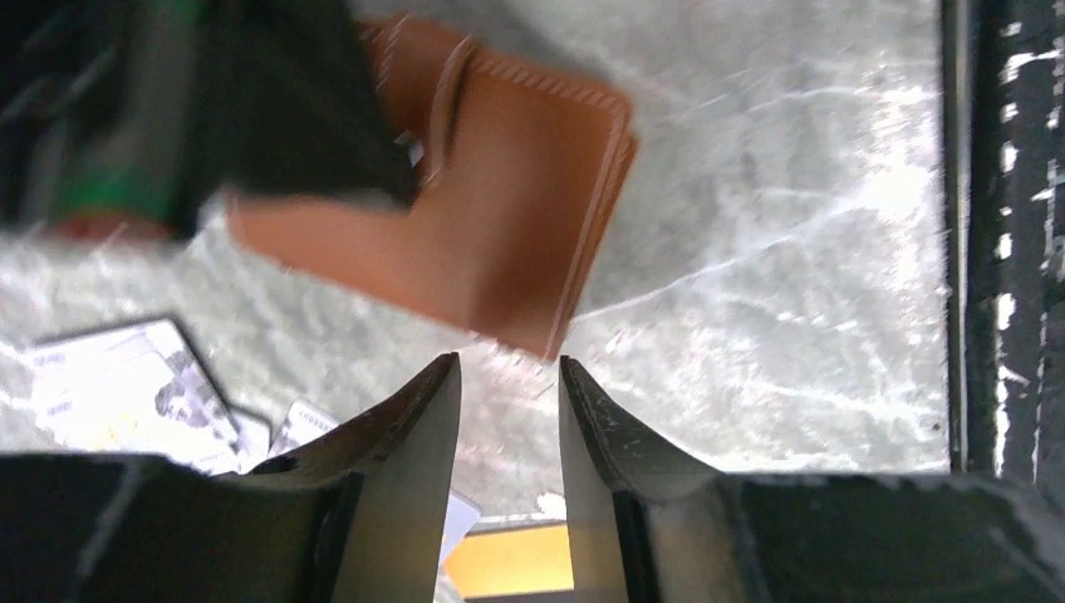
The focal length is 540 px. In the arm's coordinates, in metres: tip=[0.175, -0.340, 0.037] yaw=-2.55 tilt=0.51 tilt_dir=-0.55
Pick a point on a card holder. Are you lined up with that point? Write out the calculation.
Card holder: at (479, 260)
Spot straight below the gripper: (518, 350)
Offset right in the picture: about -0.011 m
Offset up in the picture: about 0.027 m
Picture right, in the arm's axes = (cos(yaw), sin(yaw)) = (cos(-2.55), sin(-2.55)) = (-0.830, -0.558)
Picture up, in the arm's axes = (-sin(yaw), cos(yaw)) = (0.558, -0.830)
Move = offset right * picture right + offset up * picture up = -0.011 * (-0.830, -0.558) + 0.027 * (0.558, -0.830) = (0.024, -0.016) m
New position = tip + move = (0.175, -0.340) + (0.024, -0.016) = (0.199, -0.356) m
Length of the move = sqrt(0.024^2 + (-0.016)^2) = 0.029 m
Lined up (within 0.02 m)? 0.029 >= 0.02, so no
